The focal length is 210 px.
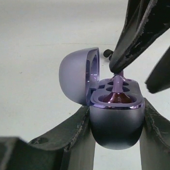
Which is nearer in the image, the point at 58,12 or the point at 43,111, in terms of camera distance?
the point at 43,111

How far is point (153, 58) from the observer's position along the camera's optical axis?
0.398 metres

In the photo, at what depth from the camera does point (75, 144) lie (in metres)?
0.074

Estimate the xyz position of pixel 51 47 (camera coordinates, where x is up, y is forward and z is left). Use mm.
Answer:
(78, 440, 66)

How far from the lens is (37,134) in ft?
1.146

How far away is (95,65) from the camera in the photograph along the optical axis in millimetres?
125

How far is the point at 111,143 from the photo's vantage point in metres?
0.101

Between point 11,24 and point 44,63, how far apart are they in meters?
0.140

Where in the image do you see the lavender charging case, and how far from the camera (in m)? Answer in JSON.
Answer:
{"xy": [115, 126], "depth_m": 0.096}

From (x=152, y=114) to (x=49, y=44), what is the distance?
372 millimetres

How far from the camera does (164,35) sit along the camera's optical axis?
42.6cm

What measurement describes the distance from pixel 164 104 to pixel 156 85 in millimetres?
244

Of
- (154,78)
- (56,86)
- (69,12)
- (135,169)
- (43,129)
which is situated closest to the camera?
(154,78)

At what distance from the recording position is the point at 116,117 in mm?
94

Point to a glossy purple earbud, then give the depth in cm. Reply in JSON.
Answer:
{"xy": [118, 86], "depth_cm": 10.4}

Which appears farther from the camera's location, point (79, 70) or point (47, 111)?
point (47, 111)

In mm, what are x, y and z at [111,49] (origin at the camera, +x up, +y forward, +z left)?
(72, 420, -55)

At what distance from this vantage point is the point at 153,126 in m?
0.088

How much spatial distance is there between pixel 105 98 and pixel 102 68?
0.990 ft

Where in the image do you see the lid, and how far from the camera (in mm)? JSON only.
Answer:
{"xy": [77, 76], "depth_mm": 99}
